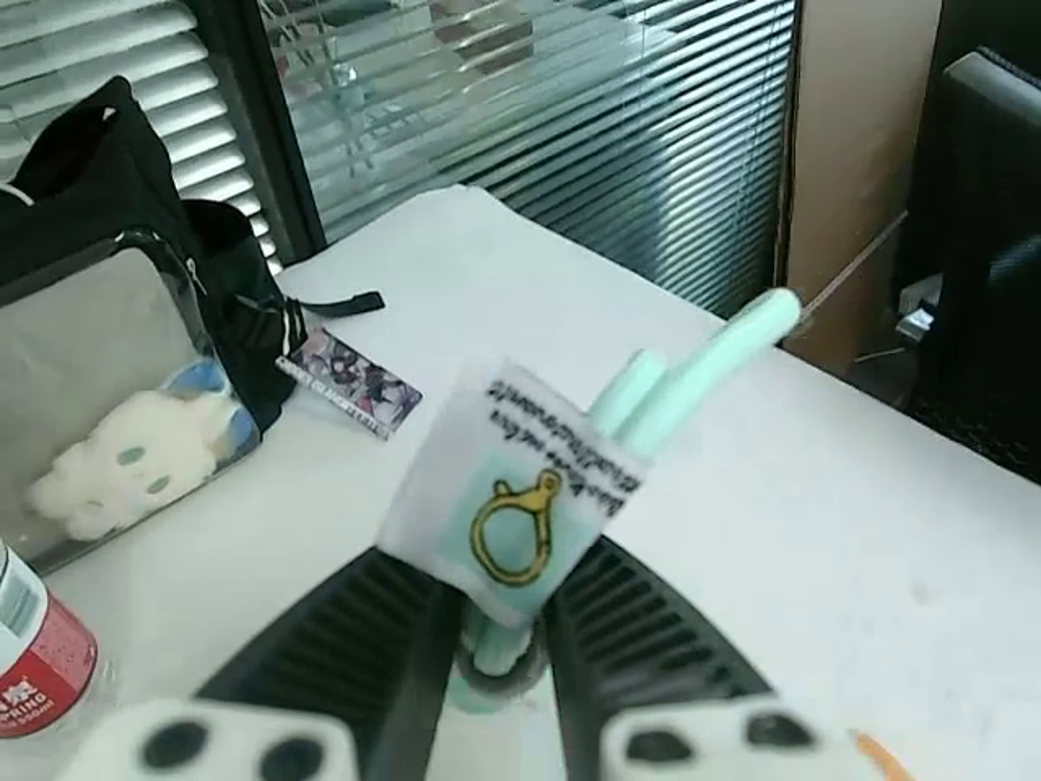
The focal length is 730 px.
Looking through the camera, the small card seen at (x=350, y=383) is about 54.4 centimeters away.
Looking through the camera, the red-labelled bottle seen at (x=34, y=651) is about 35.7 centimeters away.
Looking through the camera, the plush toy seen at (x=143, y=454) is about 45.9 centimeters away.
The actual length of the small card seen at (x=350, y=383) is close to 9.6 centimeters.
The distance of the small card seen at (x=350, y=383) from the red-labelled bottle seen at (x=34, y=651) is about 25.3 centimeters.
